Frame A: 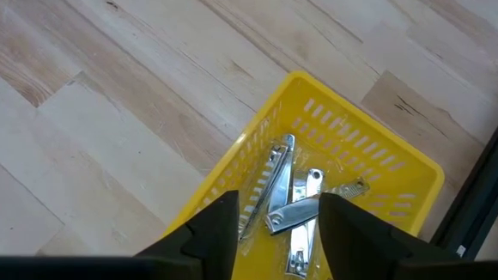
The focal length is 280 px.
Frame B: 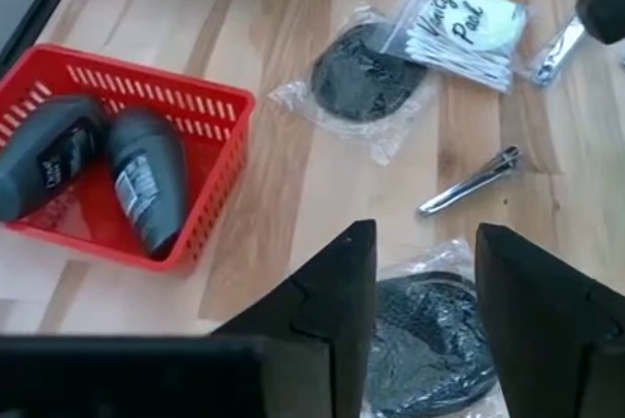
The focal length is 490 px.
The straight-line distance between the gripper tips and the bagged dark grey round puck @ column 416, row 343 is 0.177 metres.
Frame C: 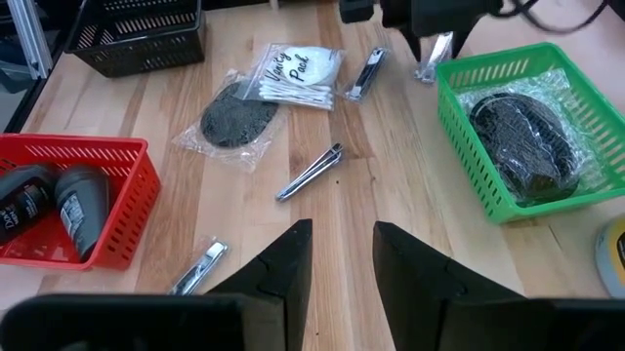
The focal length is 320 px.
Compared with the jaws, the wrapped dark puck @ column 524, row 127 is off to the right.
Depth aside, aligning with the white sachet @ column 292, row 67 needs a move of 0.033 metres to the left and 0.046 metres up.
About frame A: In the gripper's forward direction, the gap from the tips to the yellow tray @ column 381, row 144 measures 0.068 metres.
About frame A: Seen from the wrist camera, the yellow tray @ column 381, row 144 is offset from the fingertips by 0.070 metres to the right.
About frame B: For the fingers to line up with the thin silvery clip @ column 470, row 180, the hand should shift 0.048 metres to the right.
